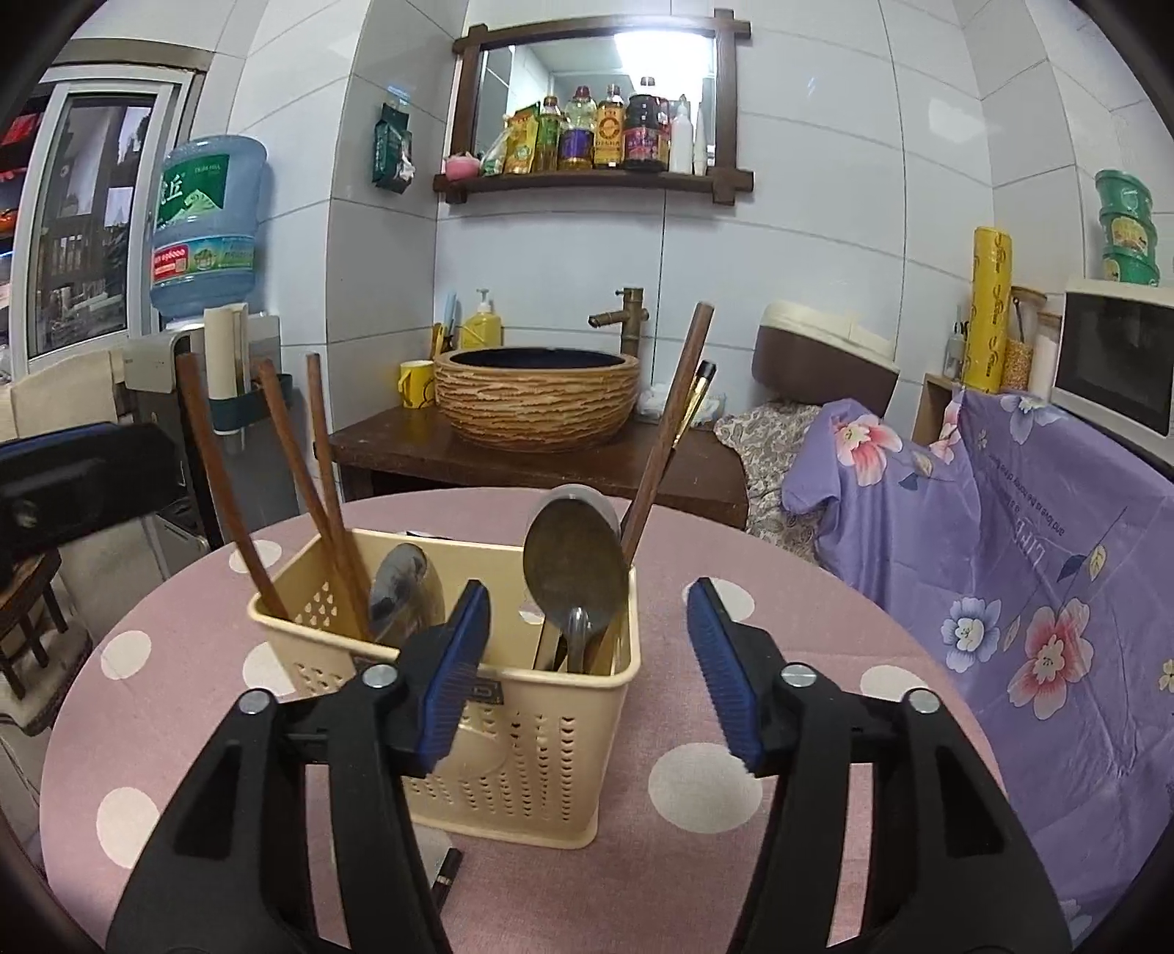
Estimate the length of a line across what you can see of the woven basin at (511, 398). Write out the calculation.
True size ≈ 34.7 cm
Edge pixels: (436, 399), (635, 399)
Size in pixels = 635 - 436 = 199 px
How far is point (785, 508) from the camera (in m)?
0.563
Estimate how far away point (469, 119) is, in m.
0.880
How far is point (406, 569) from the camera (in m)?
0.144
